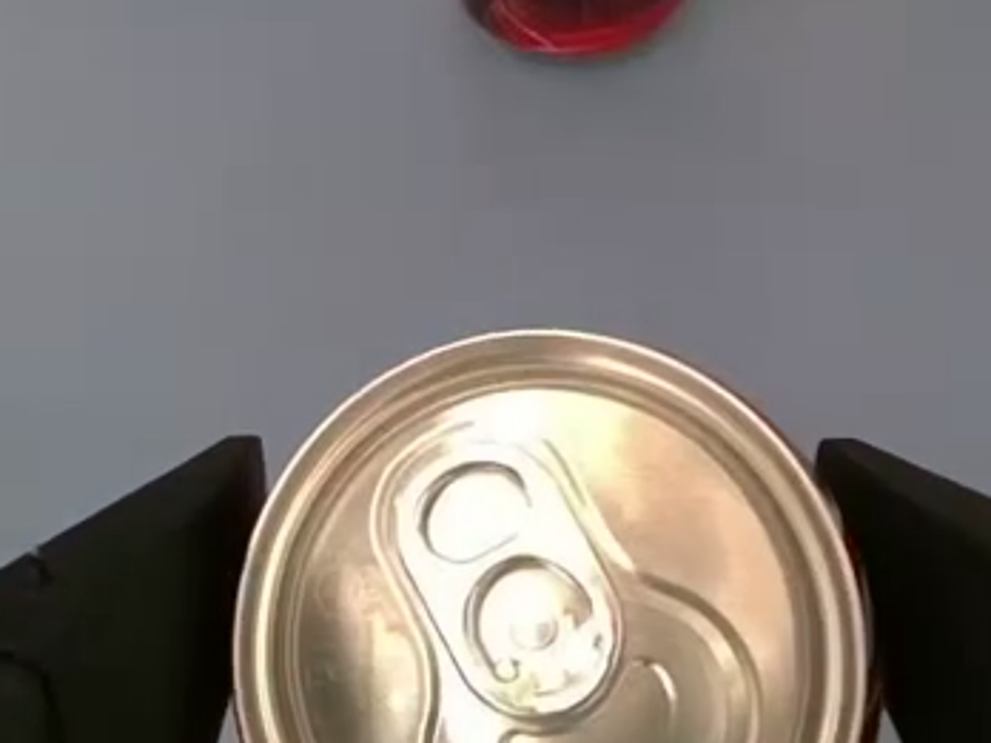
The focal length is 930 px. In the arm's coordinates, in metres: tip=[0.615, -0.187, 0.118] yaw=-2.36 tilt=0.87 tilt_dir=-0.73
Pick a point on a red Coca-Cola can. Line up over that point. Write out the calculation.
Red Coca-Cola can: at (551, 585)
Spot straight below the gripper: (544, 481)
Gap right in the picture ≈ 0.000 m
Gap up in the picture ≈ -0.018 m
Picture right, in the arm's axes = (cos(yaw), sin(yaw)) = (cos(-2.36), sin(-2.36)) = (-0.710, -0.704)
Picture up, in the arm's axes = (-sin(yaw), cos(yaw)) = (0.704, -0.710)
Move = gap right · picture right + gap up · picture up = 0.000 · (-0.710, -0.704) + (-0.018) · (0.704, -0.710) = (-0.013, 0.013) m
New position = tip + move = (0.615, -0.187) + (-0.013, 0.013) = (0.602, -0.174) m
Length of the move = √((-0.013)² + 0.013²) = 0.018 m
Lined up before moving (within 0.02 m)? 0.018 < 0.02, so yes
